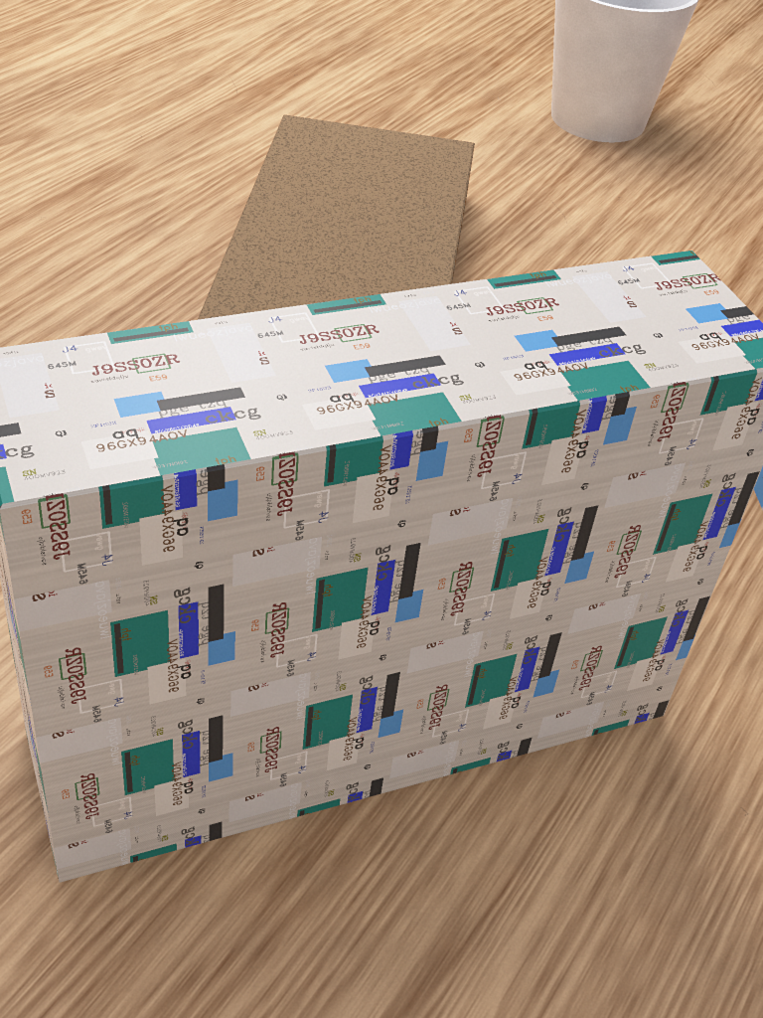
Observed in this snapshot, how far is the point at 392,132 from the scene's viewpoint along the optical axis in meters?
0.669

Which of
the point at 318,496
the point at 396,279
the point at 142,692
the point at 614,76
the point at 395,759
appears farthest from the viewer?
the point at 614,76

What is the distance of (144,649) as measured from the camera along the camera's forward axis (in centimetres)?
31.9

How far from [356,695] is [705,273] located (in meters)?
0.158

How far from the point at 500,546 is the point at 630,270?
89mm

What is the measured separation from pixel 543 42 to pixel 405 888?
642 millimetres

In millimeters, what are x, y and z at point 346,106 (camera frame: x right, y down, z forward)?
(-21, -240, 757)

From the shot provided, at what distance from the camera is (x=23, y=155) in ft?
2.236

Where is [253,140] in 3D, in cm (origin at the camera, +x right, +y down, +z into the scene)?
(-7.2, -20.8, 71.7)

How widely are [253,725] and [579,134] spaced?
1.680 ft

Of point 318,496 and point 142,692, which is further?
point 142,692

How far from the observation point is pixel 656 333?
0.340 m

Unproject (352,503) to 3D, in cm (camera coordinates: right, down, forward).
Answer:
(-0.7, -0.1, 31.0)

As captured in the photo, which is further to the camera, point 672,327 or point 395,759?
point 395,759

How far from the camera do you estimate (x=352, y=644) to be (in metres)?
0.349

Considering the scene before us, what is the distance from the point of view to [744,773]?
0.428 meters

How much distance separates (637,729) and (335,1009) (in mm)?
145

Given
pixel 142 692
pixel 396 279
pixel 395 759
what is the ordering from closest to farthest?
pixel 142 692 < pixel 395 759 < pixel 396 279

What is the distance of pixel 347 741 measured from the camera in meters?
0.380

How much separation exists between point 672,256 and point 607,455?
7.4 cm

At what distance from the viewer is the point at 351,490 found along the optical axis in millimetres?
307

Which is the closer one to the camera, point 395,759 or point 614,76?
point 395,759

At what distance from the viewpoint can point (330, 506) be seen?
30.8 centimetres
